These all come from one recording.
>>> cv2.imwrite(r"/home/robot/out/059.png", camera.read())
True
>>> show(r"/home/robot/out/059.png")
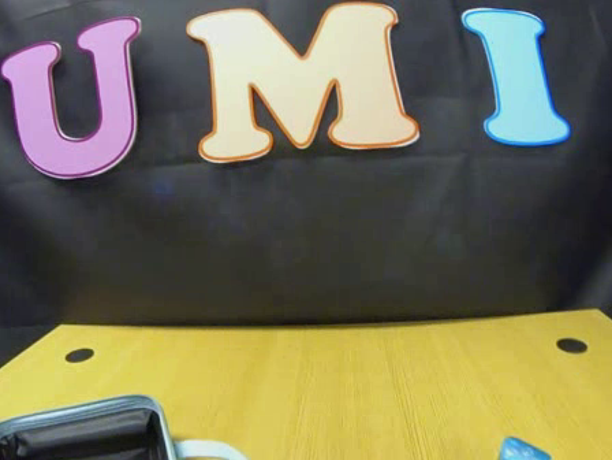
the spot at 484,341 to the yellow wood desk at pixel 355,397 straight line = 0.282 m
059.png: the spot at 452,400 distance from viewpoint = 0.527 m
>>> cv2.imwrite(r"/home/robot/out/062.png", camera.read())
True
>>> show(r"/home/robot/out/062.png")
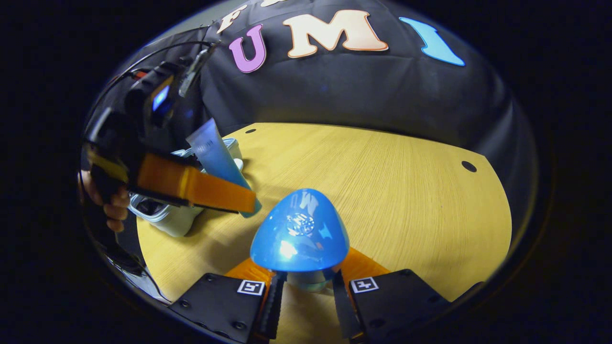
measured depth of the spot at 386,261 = 0.150 m
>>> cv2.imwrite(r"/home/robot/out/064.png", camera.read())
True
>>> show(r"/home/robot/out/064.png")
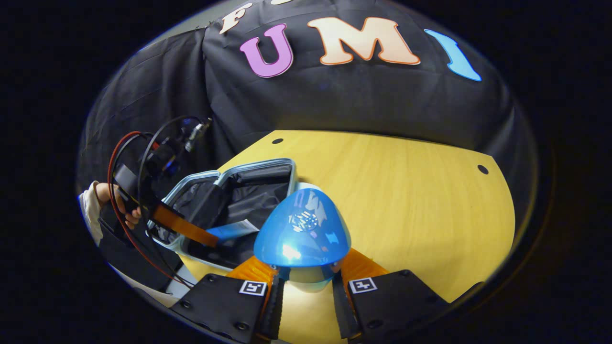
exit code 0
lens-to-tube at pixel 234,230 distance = 0.278 m
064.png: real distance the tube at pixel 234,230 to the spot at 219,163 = 1.088 m
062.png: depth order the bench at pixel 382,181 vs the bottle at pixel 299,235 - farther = the bench
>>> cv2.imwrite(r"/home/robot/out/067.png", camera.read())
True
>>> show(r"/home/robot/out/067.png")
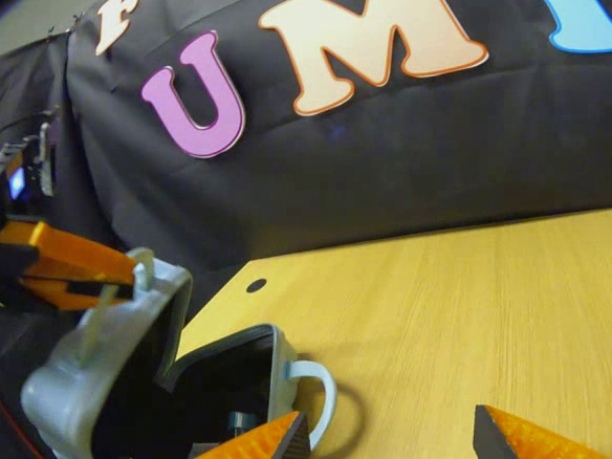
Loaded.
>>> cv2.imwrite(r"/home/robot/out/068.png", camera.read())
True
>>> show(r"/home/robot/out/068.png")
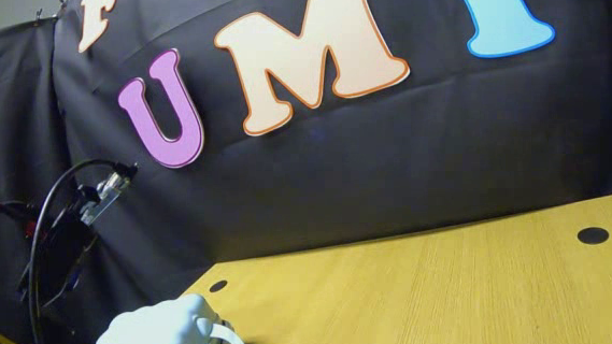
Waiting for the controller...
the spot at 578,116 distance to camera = 0.516 m
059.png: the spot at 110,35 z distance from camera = 0.706 m
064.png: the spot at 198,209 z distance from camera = 0.291 m
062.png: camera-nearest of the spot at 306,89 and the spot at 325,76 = the spot at 325,76
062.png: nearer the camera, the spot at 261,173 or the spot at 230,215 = the spot at 230,215
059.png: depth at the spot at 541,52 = 0.713 m
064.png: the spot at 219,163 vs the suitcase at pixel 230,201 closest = the suitcase at pixel 230,201
